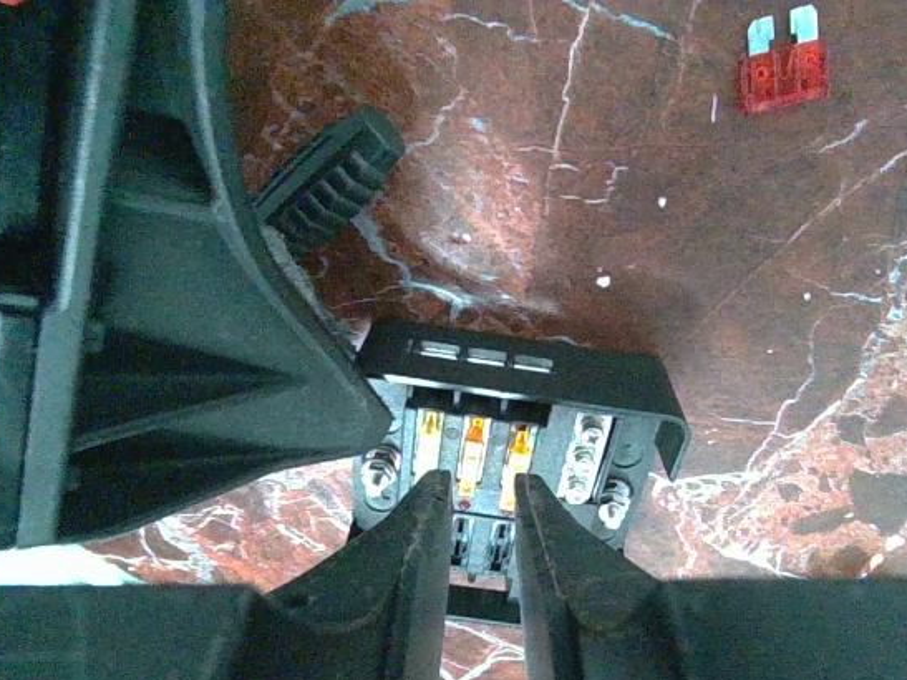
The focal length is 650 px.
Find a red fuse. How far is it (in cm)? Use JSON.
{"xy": [775, 75], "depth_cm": 14.4}
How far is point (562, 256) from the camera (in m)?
0.172
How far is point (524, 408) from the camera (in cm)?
17.2
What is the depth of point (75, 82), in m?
0.070
